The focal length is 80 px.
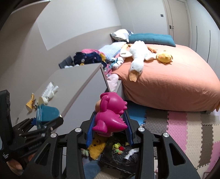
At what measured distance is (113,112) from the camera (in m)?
0.10

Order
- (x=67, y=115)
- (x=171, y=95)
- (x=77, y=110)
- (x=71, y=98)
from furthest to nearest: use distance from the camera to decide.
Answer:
(x=171, y=95), (x=77, y=110), (x=71, y=98), (x=67, y=115)

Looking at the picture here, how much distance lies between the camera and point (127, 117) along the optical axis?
9.8cm

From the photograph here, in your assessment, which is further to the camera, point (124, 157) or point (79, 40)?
point (79, 40)

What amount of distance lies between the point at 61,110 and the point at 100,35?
141.4 centimetres

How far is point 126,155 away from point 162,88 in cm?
72.1

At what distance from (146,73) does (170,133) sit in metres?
0.71

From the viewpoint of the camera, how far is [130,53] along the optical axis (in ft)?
3.17

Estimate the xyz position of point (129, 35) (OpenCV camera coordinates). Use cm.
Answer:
(44.2, -133.1, 159.4)

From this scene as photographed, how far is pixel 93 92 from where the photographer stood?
0.42 meters

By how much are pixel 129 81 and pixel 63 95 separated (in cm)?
62.2

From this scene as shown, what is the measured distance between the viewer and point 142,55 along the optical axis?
0.86 m

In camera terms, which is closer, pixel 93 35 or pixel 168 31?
pixel 93 35

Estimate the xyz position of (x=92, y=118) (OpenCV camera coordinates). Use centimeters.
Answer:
(-2.1, 3.1, 9.6)

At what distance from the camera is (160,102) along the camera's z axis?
0.81 m

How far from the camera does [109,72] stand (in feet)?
2.76

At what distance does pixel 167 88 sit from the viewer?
671 mm
